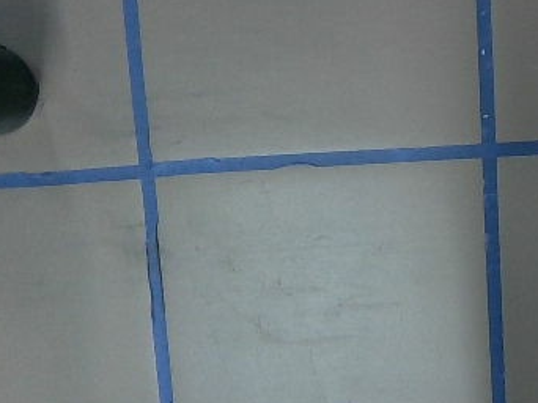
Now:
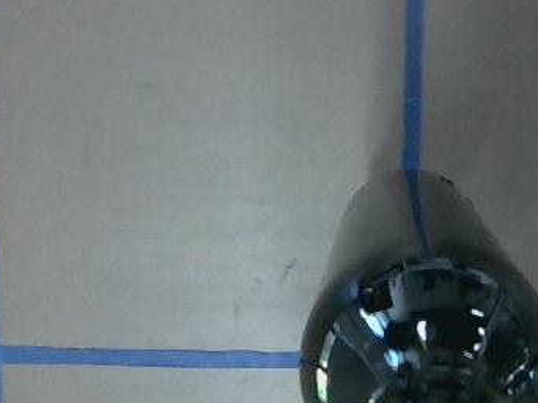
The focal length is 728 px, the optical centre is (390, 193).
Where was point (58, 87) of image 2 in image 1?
out of view
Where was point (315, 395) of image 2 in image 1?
out of view
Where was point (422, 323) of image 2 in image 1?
out of view
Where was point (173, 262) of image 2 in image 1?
out of view
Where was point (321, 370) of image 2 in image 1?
out of view
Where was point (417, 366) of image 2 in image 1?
out of view
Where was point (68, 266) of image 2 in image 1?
out of view
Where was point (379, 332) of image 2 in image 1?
out of view
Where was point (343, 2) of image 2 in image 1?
out of view
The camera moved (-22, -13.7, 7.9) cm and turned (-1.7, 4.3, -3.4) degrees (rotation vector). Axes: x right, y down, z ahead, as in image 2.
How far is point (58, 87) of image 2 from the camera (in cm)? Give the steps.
Same point in image 1: out of view, so can't triangulate
Depth by eye ~ 40.0 cm
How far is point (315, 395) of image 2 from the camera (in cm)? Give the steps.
Same point in image 1: out of view, so can't triangulate
Depth by eye ~ 19.1 cm
